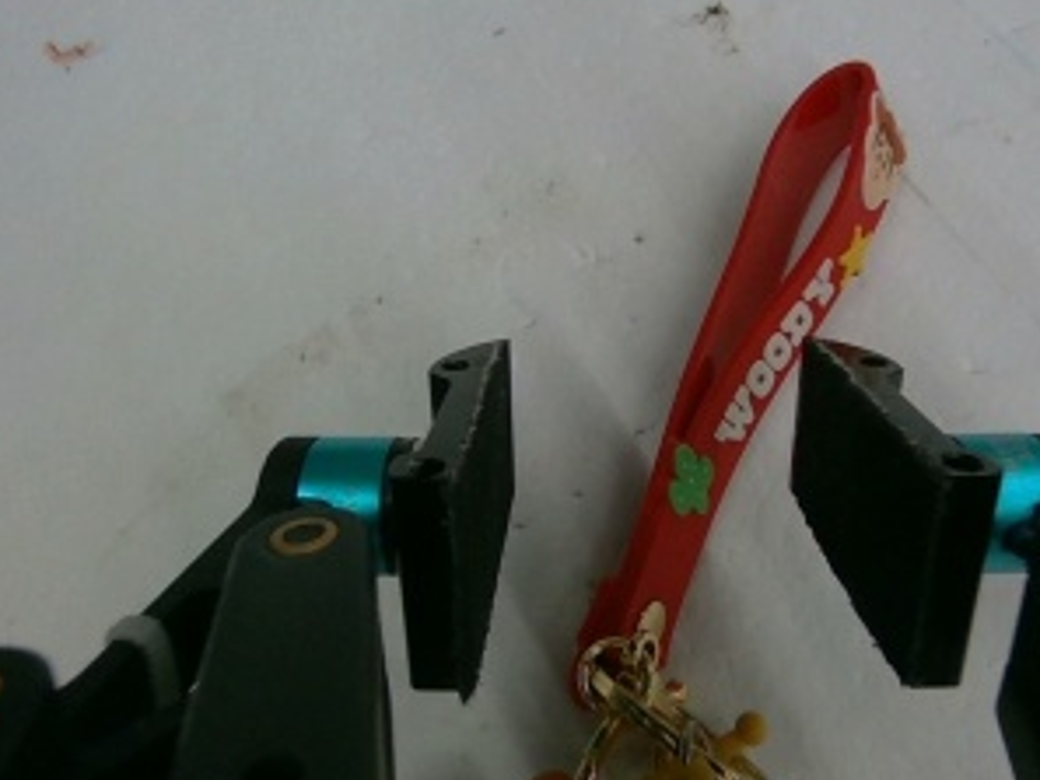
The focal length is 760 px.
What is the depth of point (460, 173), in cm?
14.4
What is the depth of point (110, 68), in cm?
15.9
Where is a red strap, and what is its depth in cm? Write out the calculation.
Pixel: (772, 306)
Opposite edges: (659, 605), (870, 67)
Size in the image = √((870 - 659)² + (605 - 67)²) = 578 px
Physical size ≈ 9.1 cm
Depth = focal length · physical size / size in the image = 760 · 9.1 / 578 = 12.0 cm
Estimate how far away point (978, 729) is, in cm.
11.1
